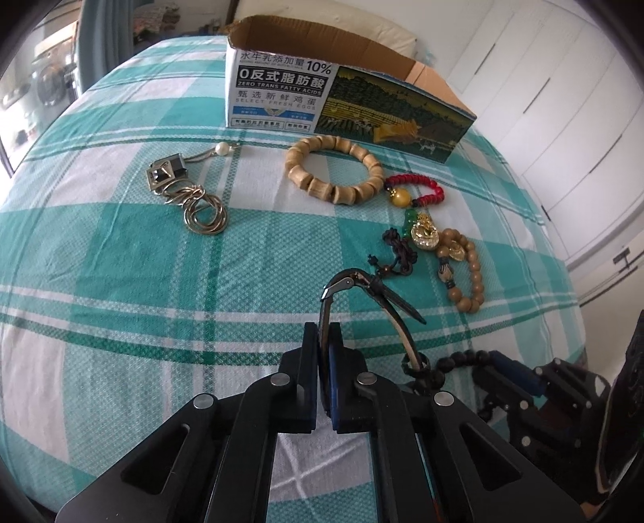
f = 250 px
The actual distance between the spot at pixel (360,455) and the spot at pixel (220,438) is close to 8.0 centimetres.
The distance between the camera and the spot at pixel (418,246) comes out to 17.9 centimetres.
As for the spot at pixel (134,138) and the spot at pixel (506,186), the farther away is the spot at pixel (506,186).
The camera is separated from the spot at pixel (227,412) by 6.7 centimetres.
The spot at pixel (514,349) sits 17.0 centimetres from the camera.
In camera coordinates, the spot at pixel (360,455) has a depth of 10.2 centimetres.
